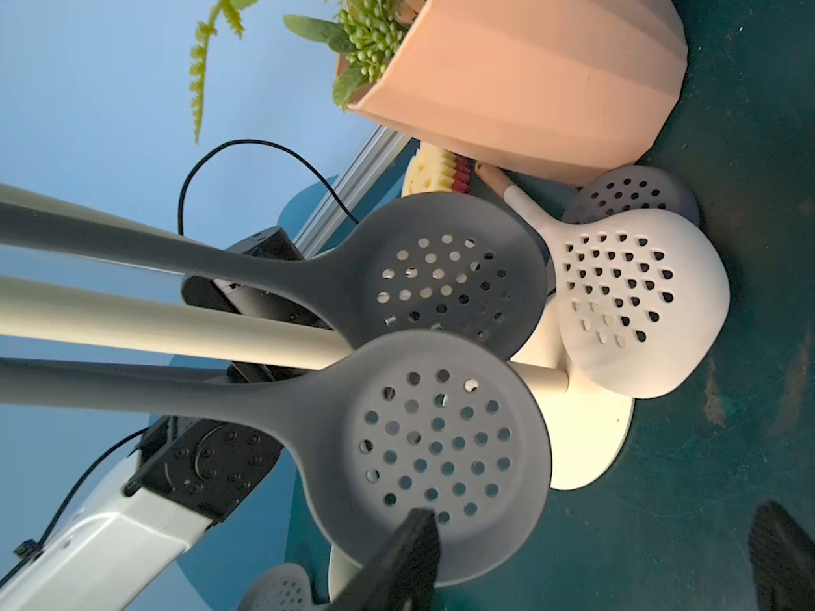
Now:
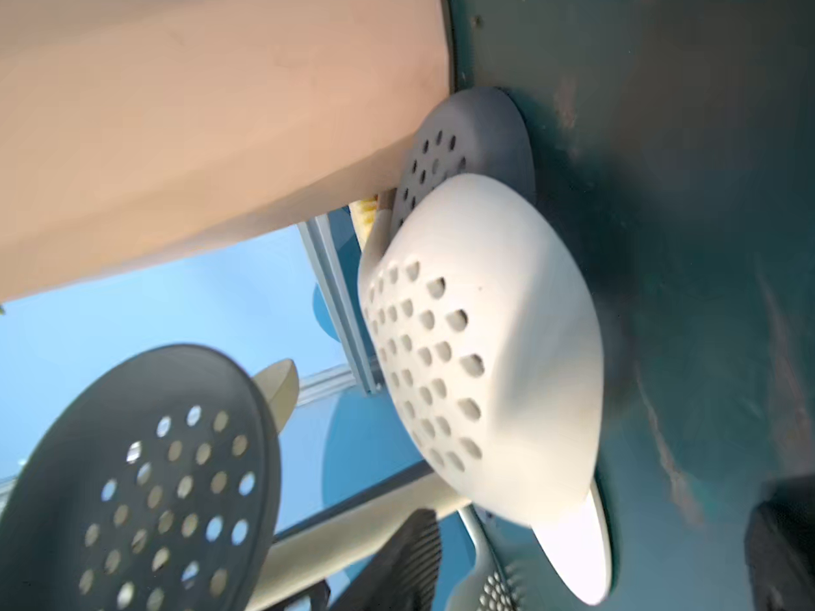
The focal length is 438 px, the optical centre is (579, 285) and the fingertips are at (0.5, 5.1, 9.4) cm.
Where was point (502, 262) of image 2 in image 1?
[699, 268]
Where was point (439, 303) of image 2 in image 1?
[656, 262]
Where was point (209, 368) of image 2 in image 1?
[497, 224]
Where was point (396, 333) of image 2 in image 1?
[607, 266]
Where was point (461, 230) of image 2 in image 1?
[677, 237]
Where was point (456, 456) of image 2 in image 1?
[622, 338]
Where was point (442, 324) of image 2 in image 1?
[653, 272]
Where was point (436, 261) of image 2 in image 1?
[660, 244]
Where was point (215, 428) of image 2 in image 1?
[485, 256]
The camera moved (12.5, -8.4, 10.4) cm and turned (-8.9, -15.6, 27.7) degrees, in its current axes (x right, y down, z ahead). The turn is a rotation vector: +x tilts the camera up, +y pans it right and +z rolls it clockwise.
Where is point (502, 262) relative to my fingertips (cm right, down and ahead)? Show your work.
Same point in image 1: (699, 268)
Lens distortion: small
Without the rotation = (699, 268) rotated by (8.9, 15.6, -27.7) degrees = (799, 101)
Disparity in x = 799 − 502 = 297 px
Pixels from centre = 799 − 579 = 220 px
Depth = (focal length × move right − pixels from centre × move ahead) / disparity = (438 × 12.5 − 220 × 10.4) / 297 = (5475 − 2288) / 297 = 3187 / 297 = 10.7 cm
Right of the camera = (x − centre x) × depth / focal length = (502 − 579) × 10.7 / 438 = -1.9 cm
Down from the camera = (y − centre y) × depth / focal length = (262 − 285) × 10.7 / 438 = -0.6 cm
From the fingertips = (right, down, depth) − fingertips = (-1.9, -0.6, 10.7) − (0.5, 5.1, 9.4) = (-2.4, -5.7, 1.3) cm
If I closed now, would that point be between the fingertips? no
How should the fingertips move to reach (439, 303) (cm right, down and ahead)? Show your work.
Same point in image 1: (656, 262)
Lens distortion: small
Without the rotation = (656, 262) rotated by (8.9, 15.6, -27.7) degrees = (748, 122)
Disparity in x = 748 − 439 = 309 px
Pixels from centre = 748 − 579 = 169 px
Depth = (focal length × move right − pixels from centre × move ahead) / disparity = (438 × 12.5 − 169 × 10.4) / 309 = (5475 − 1757.6) / 309 = 3717.4 / 309 = 12.0 cm
Right of the camera = (x − centre x) × depth / focal length = (439 − 579) × 12.0 / 438 = -3.8 cm
Down from the camera = (y − centre y) × depth / focal length = (303 − 285) × 12.0 / 438 = 0.5 cm
From the fingertips = (right, down, depth) − fingertips = (-3.8, 0.5, 12.0) − (0.5, 5.1, 9.4) = (-4.3, -4.6, 2.6) cm
If I closed now, would that point be between the fingertips? no
